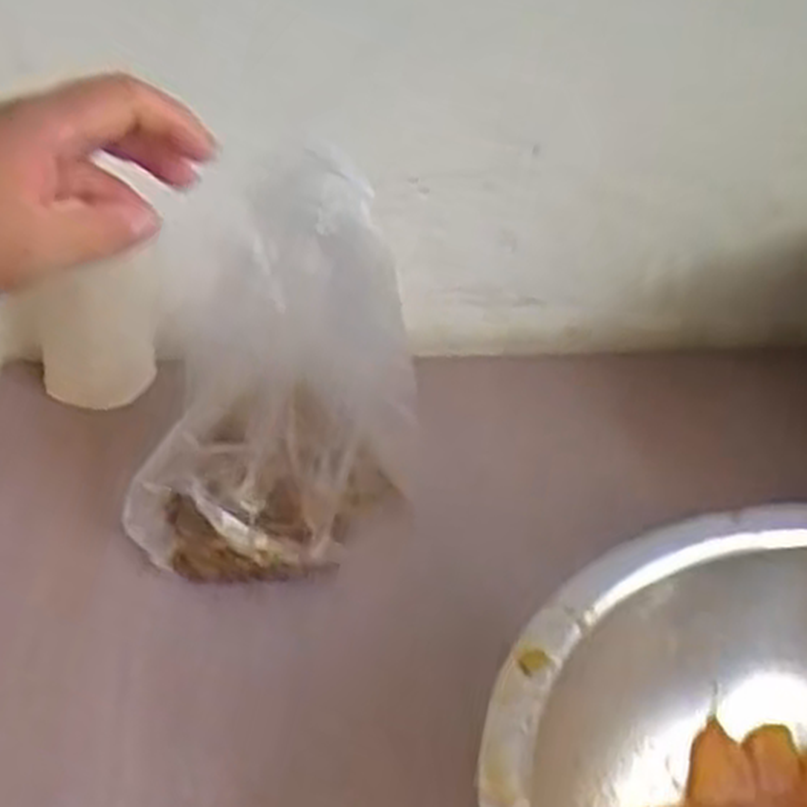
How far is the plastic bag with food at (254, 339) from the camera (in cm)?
68.3
